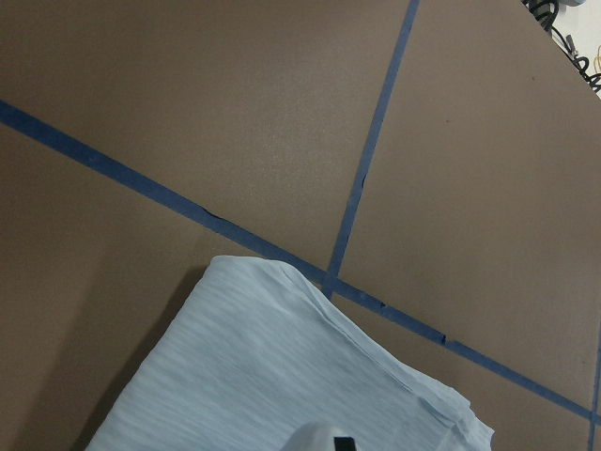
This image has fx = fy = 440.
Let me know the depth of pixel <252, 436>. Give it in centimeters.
Roughly 25.1 cm from the viewpoint.
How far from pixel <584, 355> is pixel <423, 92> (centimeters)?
roughly 34.3 cm
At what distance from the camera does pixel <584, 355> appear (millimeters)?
477 mm or so.
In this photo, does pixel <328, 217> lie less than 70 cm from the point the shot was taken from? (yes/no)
Yes.
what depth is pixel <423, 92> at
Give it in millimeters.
380 mm.
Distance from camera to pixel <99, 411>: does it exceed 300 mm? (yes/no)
No.
